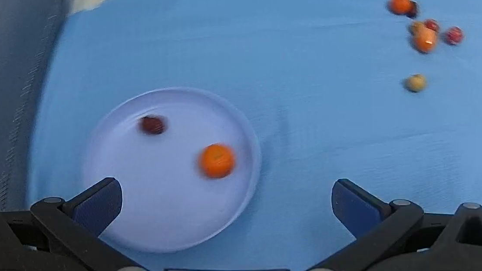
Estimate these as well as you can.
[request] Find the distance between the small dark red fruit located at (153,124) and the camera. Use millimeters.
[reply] 379
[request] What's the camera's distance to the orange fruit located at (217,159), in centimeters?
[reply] 33.7
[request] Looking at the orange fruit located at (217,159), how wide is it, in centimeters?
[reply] 3.9
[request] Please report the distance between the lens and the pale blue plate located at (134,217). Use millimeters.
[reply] 324
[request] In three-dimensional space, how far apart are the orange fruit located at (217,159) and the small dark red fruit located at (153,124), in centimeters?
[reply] 9.5
